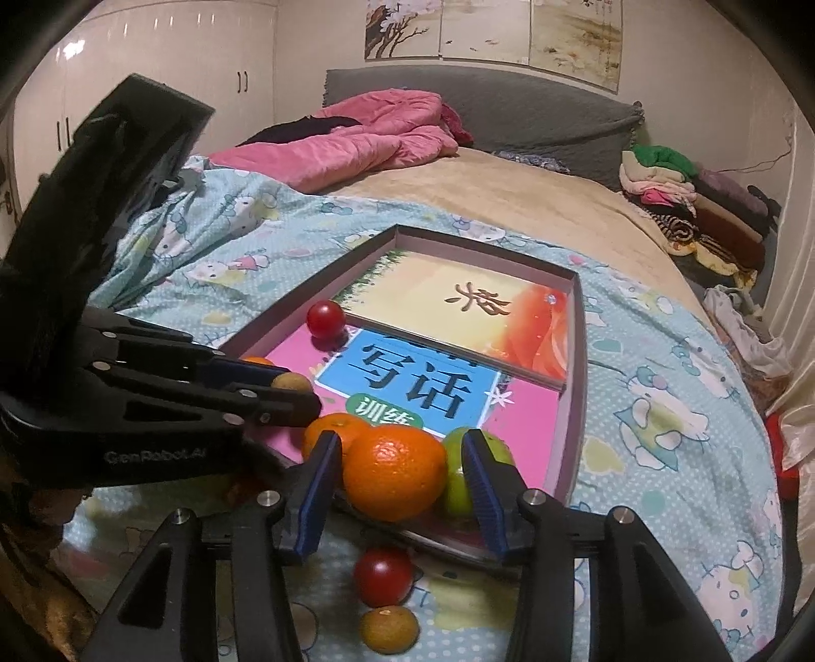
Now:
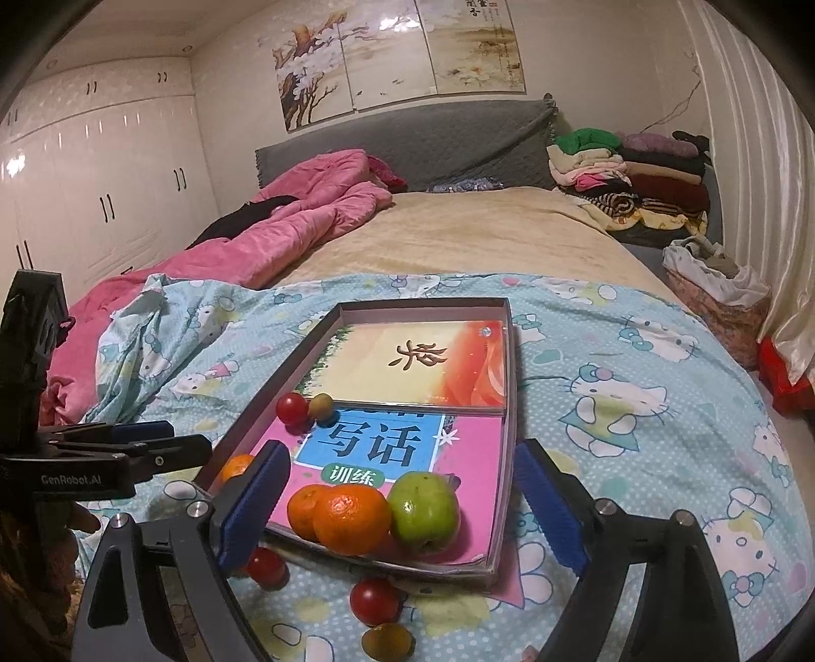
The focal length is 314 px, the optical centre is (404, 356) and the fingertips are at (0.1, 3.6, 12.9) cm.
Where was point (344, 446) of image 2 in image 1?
[379, 377]
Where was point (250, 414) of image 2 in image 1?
[272, 315]
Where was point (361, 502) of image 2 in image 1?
[420, 457]
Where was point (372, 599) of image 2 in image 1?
[384, 573]
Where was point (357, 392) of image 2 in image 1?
[404, 320]
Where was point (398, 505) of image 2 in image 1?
[453, 467]
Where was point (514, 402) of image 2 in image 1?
[578, 379]
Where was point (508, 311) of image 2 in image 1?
[576, 286]
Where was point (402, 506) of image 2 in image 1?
[456, 469]
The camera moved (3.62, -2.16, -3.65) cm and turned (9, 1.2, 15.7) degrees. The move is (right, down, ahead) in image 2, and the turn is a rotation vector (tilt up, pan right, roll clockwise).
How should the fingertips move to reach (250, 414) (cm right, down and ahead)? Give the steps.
Same point in image 1: (272, 315)
Lens distortion: too large to triangulate
Depth by eye ≈ 26.2 cm
Right of the camera ≈ -14.3 cm
Down from the camera ≈ 5.3 cm
Offset = (right, down, depth) - fingertips = (-14.3, 5.3, 26.2) - (0.1, 3.6, 12.9) = (-14.4, 1.7, 13.3) cm
Would closing now pinch that exact spot? no
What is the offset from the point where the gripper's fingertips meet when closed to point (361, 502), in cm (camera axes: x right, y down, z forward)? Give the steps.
Same point in image 1: (420, 457)
Lens distortion: small
Corrected for the turn = (420, 457) rotated by (-9, -1.2, -15.7) degrees = (450, 506)
Disparity in x = 450 - 361 = 89 px
Pixels from centre = 450 - 404 = 46 px
Depth = (focal length × move right - pixels from centre × move ahead) / disparity = (314 × 3.62 - 46 × (-3.65)) / 89 = (1136.68 - (-167.9)) / 89 = 1304.58 / 89 = 14.7 cm
Right of the camera ≈ -2.2 cm
Down from the camera ≈ 7.5 cm
Offset = (right, down, depth) - fingertips = (-2.2, 7.5, 14.7) - (0.1, 3.6, 12.9) = (-2.3, 3.9, 1.8) cm
Would closing now pinch that exact spot? no
